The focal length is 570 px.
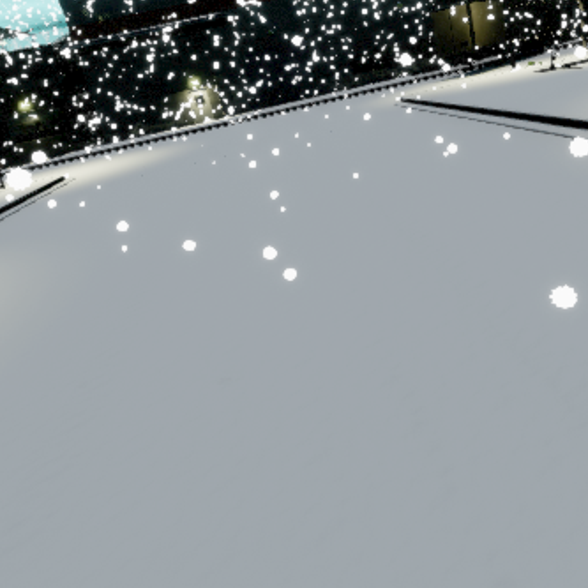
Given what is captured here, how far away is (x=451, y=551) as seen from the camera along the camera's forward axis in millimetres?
2975

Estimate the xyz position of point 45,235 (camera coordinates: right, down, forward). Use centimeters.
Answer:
(-590, -148, 1398)

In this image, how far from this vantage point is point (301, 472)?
150 inches

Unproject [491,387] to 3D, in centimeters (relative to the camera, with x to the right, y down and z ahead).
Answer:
(143, 65, 407)

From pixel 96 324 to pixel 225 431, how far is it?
11.7 ft

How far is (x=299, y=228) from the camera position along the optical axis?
9.23m

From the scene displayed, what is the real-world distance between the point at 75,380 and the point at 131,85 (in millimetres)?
40169

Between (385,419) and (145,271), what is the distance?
592cm

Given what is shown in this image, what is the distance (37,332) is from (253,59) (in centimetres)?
3846

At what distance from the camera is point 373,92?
117 feet

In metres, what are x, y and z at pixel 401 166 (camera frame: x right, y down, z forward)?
(2.36, -2.79, 11.88)

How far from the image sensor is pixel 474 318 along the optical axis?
5033 millimetres

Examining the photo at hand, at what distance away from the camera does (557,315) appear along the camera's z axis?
15.5ft

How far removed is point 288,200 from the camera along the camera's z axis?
11398mm

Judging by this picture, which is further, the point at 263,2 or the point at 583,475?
the point at 263,2

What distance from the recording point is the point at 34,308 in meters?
8.66

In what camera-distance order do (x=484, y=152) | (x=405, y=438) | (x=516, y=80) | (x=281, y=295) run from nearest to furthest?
1. (x=405, y=438)
2. (x=281, y=295)
3. (x=484, y=152)
4. (x=516, y=80)

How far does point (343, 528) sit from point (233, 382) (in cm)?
205

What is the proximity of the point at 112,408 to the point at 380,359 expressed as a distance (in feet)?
7.82

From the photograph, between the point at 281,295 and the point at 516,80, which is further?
the point at 516,80

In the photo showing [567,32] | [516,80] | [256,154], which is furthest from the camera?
[567,32]

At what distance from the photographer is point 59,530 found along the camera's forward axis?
398 centimetres

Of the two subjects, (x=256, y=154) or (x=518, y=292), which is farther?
(x=256, y=154)
